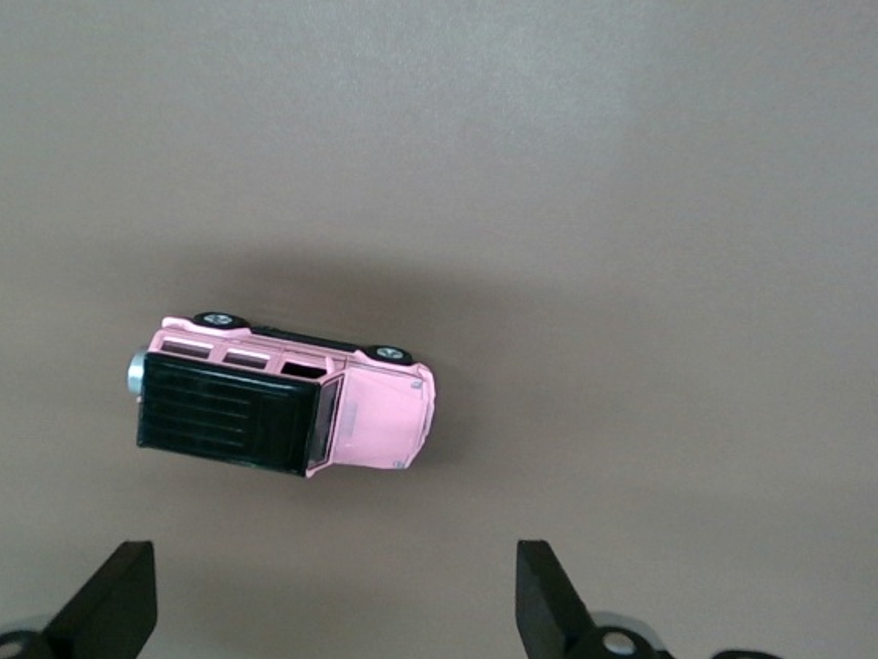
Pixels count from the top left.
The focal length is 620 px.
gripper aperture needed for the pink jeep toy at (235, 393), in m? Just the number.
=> 0.062
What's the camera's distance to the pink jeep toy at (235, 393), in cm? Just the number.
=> 24.5
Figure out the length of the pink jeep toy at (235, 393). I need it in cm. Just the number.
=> 13.0
